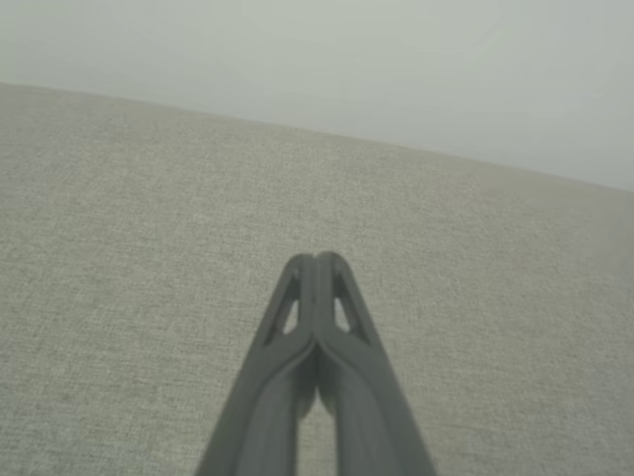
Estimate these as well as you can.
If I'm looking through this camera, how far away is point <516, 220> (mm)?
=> 376 mm
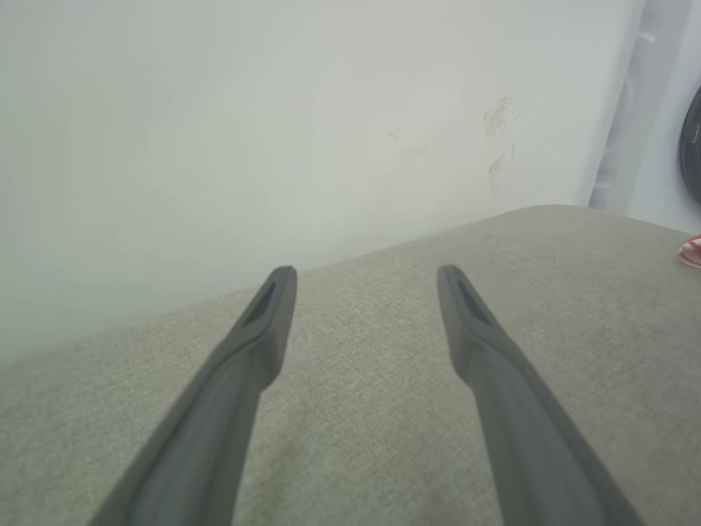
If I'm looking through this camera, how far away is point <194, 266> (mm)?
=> 417 mm
